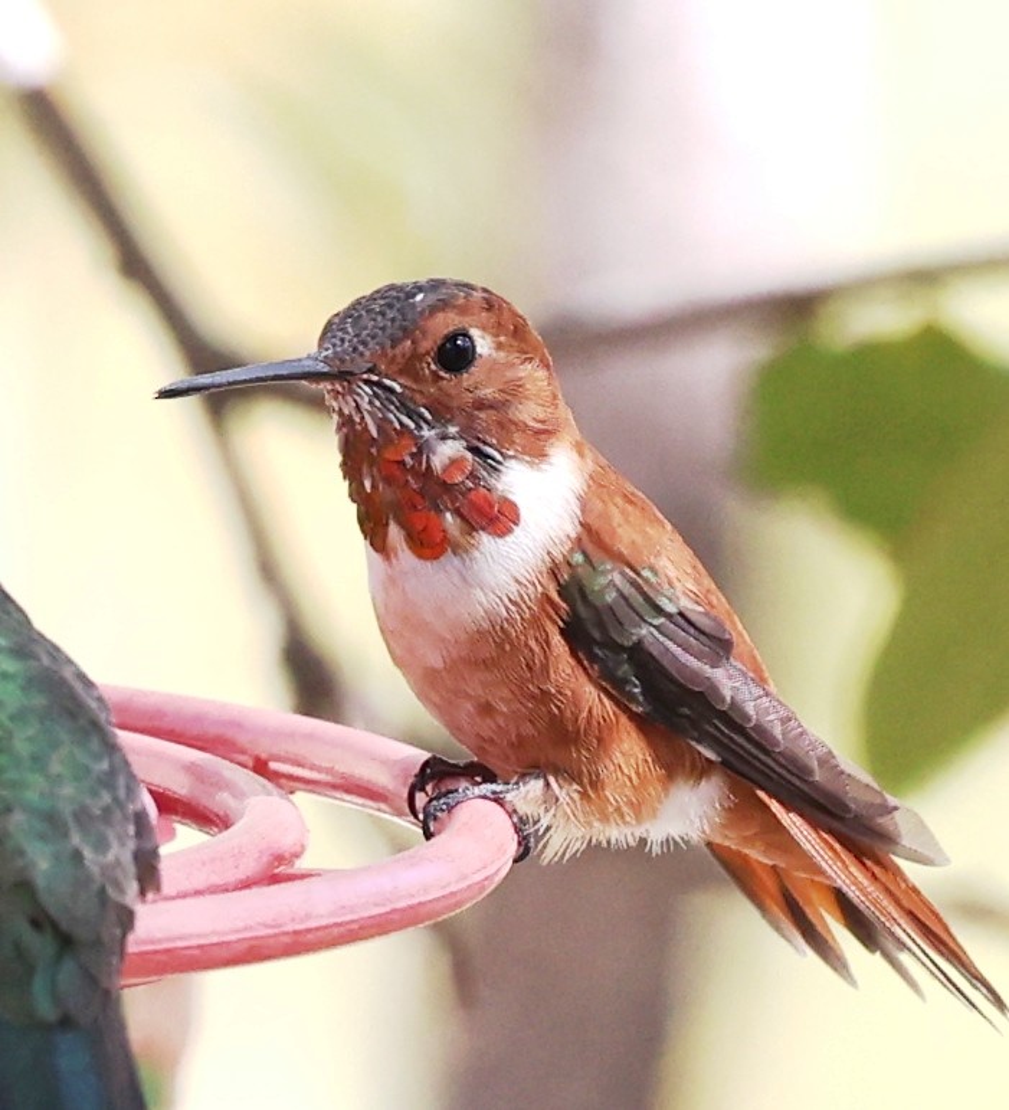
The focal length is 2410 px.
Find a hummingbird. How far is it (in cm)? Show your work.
Pixel: (589, 635)
Opposite edges: (324, 330), (975, 1009)
Apparent span = sqrt((975 - 324)**2 + (1009 - 330)**2) = 941 px
Physical span ~ 7.2 cm
Distance from the camera = focal length * physical span / apparent span = 2410 * 7.2 / 941 = 18.4 cm
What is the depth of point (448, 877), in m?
0.135
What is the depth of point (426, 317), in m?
0.171
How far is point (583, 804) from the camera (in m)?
0.190
